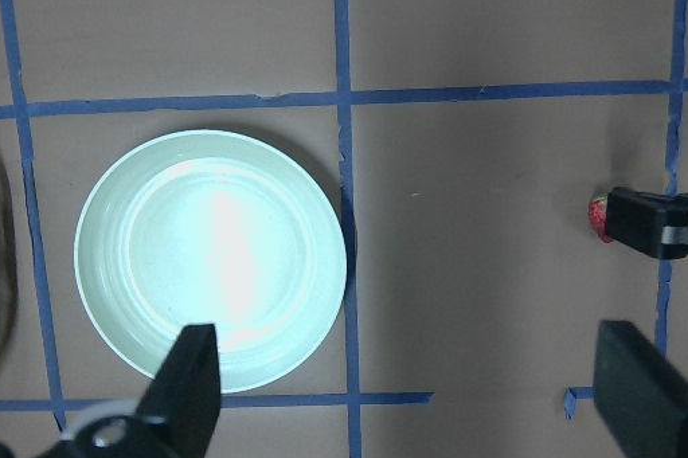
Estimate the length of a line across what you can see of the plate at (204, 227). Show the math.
True span ≈ 19.8 cm
Edge pixels: (77, 232), (344, 285)
Span in pixels = √((344 - 77)² + (285 - 232)²) = 272 px
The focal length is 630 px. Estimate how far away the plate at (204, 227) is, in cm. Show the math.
Depth = focal length · true span / span in pixels = 630 · 19.8 / 272 = 45.9 cm
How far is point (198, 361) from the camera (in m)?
0.129
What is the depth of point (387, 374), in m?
0.492
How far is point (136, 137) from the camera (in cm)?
45.9
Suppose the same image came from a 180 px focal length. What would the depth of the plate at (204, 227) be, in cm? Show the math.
Depth = focal length · true span / span in pixels = 180 · 19.8 / 272 = 13.1 cm
